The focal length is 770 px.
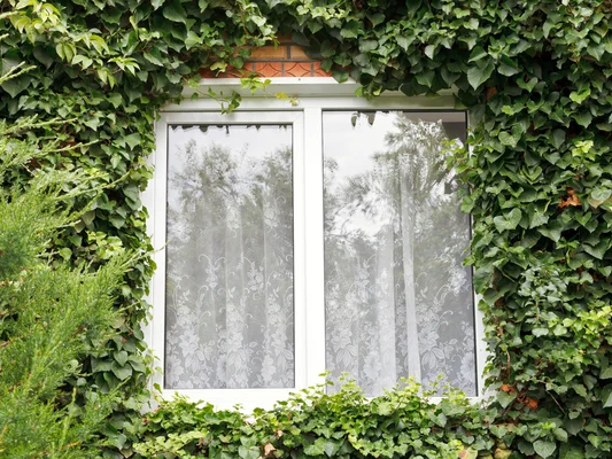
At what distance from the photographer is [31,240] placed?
80.7 inches

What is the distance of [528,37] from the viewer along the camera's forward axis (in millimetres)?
3305

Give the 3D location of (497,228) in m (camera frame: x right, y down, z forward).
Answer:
(0.81, 0.00, 3.28)

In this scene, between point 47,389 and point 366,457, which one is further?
point 366,457

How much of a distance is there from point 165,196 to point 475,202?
1399mm

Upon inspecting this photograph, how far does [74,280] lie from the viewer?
230 cm

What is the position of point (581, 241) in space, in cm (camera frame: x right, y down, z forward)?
(116, 5, 325)

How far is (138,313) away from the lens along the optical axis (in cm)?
328

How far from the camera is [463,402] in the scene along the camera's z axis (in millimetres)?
3247

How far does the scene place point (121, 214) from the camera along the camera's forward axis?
329cm

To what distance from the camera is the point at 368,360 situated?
3431mm

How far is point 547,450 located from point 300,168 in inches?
63.5

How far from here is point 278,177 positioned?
11.8ft

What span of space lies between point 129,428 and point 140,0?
1822 mm

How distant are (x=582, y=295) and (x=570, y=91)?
90cm

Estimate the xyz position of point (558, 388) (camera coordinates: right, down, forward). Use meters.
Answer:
(1.02, 0.64, 3.10)

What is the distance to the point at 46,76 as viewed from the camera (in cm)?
332

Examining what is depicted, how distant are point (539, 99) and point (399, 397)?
1434 mm

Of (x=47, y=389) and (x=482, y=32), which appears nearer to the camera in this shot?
(x=47, y=389)

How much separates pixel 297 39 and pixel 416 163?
0.79 metres
